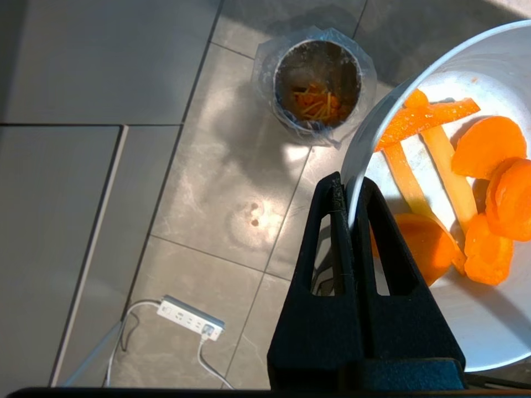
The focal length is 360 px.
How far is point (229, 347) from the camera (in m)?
1.192
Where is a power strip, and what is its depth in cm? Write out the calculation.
Position in the image: (175, 310)
Opposite edges: (160, 303), (221, 332)
Size in the image = √((221 - 160)² + (332 - 303)²) = 68 px
Physical size ≈ 21.0 cm
Depth = focal length · physical size / size in the image = 360 · 21.0 / 68 = 111.2 cm
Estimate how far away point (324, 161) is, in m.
1.077
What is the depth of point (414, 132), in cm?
13.5
